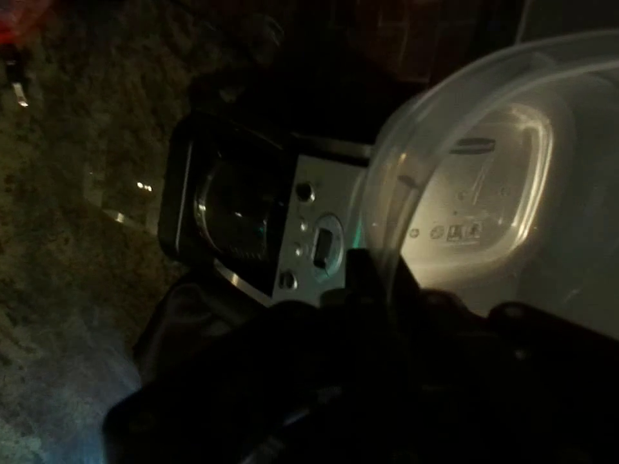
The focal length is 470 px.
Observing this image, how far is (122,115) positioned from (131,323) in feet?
0.883

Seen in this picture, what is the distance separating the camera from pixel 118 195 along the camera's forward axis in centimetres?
56.2

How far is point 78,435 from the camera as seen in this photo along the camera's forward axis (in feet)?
1.974

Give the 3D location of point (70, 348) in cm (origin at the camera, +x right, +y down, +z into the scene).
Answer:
(-29.3, 14.4, 56.7)

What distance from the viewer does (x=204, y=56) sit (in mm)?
595

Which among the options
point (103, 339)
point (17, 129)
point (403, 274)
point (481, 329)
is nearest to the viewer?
point (481, 329)

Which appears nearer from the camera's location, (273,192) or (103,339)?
(273,192)

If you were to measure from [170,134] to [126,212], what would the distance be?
0.112 meters

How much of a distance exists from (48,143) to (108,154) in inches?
2.59

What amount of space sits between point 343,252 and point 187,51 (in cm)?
34.6

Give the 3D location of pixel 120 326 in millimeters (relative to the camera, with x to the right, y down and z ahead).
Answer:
(-247, 124, 607)

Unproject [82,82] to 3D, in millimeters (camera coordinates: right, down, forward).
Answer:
(-246, -162, 501)

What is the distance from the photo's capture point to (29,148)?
1.579ft

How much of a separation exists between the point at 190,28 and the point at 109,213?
0.246 m

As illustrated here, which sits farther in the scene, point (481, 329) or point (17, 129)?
point (17, 129)

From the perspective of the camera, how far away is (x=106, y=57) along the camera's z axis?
513mm

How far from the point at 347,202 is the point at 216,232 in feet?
0.721

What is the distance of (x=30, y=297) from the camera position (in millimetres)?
519

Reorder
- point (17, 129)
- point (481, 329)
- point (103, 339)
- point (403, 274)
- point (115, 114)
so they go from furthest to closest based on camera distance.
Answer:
1. point (103, 339)
2. point (115, 114)
3. point (17, 129)
4. point (403, 274)
5. point (481, 329)

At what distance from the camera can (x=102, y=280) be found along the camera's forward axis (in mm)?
574

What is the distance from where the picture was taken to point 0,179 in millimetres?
470

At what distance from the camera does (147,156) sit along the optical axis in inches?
22.66
